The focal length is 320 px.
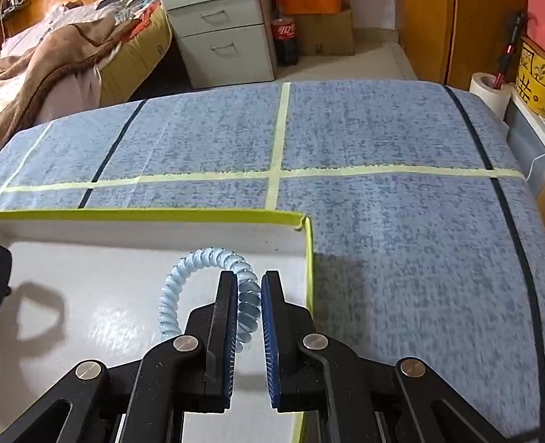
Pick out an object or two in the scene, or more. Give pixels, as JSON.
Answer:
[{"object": "pale blue spiral hair tie", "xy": [196, 294]}]

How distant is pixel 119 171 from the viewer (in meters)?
0.24

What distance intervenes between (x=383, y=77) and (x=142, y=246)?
1305 mm

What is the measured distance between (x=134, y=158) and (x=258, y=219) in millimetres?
151

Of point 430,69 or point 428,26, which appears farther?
point 430,69

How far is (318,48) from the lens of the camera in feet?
4.35

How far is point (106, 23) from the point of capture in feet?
3.15

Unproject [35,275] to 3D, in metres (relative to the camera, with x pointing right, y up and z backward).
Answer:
(-0.172, -0.043, -0.181)

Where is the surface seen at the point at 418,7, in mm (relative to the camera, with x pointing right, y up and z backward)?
(540, 742, -839)

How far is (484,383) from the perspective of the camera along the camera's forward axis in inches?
4.29

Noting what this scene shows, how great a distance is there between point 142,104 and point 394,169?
264 millimetres

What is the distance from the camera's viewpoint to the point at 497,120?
217mm

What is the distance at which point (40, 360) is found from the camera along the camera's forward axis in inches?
5.56

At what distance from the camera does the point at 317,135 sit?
22.5 cm

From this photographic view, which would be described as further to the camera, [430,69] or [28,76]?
[430,69]

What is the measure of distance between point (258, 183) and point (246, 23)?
112.8 cm

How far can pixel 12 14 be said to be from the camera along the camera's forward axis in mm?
1227

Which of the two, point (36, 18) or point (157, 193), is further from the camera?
point (36, 18)
